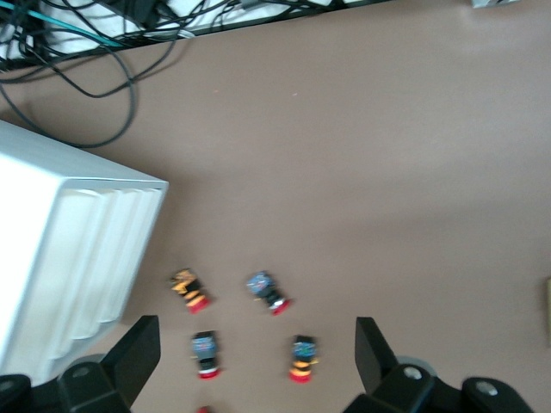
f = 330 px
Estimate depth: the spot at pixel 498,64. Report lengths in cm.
57.0 centimetres
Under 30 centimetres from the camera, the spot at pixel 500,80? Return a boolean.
false
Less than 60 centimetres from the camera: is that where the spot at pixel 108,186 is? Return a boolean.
true
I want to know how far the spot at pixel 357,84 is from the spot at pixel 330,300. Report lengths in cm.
38.6 centimetres
